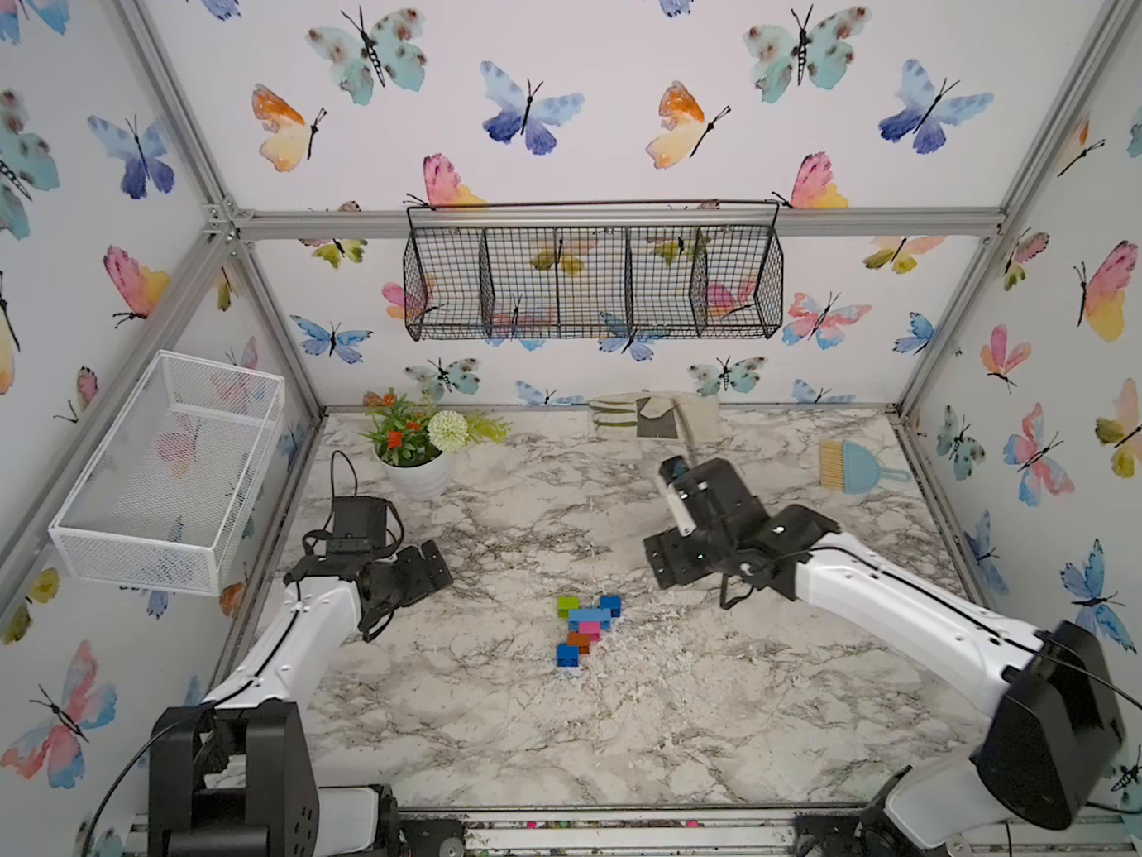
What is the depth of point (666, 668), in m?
0.906
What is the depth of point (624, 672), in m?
0.901
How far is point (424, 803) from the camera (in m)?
0.794
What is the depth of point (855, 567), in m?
0.537
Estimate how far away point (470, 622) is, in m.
0.958
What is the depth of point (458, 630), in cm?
94.3
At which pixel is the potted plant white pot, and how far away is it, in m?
(415, 442), 0.993 m
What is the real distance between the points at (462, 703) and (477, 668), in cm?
5.2
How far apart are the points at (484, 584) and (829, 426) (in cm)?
72.2
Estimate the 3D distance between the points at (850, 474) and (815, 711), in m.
0.448
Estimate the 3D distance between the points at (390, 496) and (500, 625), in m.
0.320
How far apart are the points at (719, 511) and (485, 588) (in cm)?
47.8
